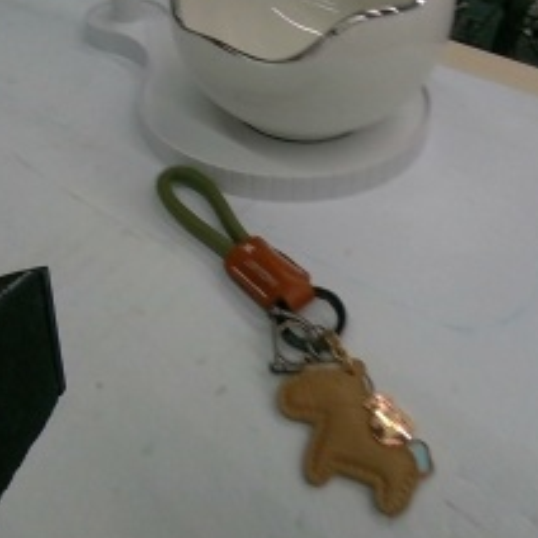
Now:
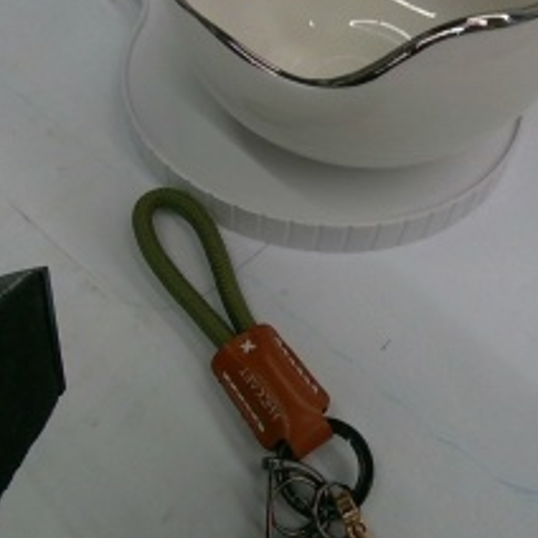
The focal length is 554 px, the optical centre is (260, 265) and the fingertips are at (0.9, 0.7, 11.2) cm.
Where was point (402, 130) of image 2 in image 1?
[338, 97]
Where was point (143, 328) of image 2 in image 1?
[170, 254]
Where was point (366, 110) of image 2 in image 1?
[312, 80]
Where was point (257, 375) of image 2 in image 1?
[257, 263]
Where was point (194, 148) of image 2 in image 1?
[196, 139]
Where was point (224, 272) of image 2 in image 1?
[226, 212]
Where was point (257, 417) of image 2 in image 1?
[260, 289]
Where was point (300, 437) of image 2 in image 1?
[292, 296]
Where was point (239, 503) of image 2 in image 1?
[253, 350]
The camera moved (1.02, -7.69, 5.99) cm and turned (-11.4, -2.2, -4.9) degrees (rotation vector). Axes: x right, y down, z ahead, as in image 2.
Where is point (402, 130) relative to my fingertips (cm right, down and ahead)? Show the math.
Same point in image 1: (338, 97)
Lens distortion: small
With the camera's turn undone = (338, 97) rotated by (11.4, 2.2, 4.9) degrees = (388, -25)
Shift in y = -25 - 130 = -155 px
Pixels from centre = -25 - 265 = -290 px
Depth = (focal length * move down - pixels from centre * move ahead) / shift = (554 * (-7.69) - (-290) * 5.99) / (-155) = (-4260.26 - (-1737.1)) / (-155) = -2523.16 / (-155) = 16.3 cm
Right of the camera = (x - centre x) * depth / focal length = (402 - 260) * 16.3 / 554 = 4.2 cm
Down from the camera = (y - centre y) * depth / focal length = (130 - 265) * 16.3 / 554 = -4.0 cm
From the fingertips = (right, down, depth) - fingertips = (4.2, -4.0, 16.3) - (0.9, 0.7, 11.2) = (3.3, -4.7, 5.1) cm
Is that point where the fingertips would close? no
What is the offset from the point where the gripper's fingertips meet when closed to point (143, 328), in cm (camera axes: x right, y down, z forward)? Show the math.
Same point in image 1: (170, 254)
Lens distortion: small
With the camera's turn undone = (170, 254) rotated by (11.4, 2.2, 4.9) degrees = (196, 135)
Shift in y = 135 - 328 = -193 px
Pixels from centre = 135 - 265 = -130 px
Depth = (focal length * move down - pixels from centre * move ahead) / shift = (554 * (-7.69) - (-130) * 5.99) / (-193) = (-4260.26 - (-778.7)) / (-193) = -3481.56 / (-193) = 18.0 cm
Right of the camera = (x - centre x) * depth / focal length = (143 - 260) * 18.0 / 554 = -3.8 cm
Down from the camera = (y - centre y) * depth / focal length = (328 - 265) * 18.0 / 554 = 2.0 cm
From the fingertips = (right, down, depth) - fingertips = (-3.8, 2.0, 18.0) - (0.9, 0.7, 11.2) = (-4.7, 1.3, 6.8) cm
Is that point where the fingertips would close? no
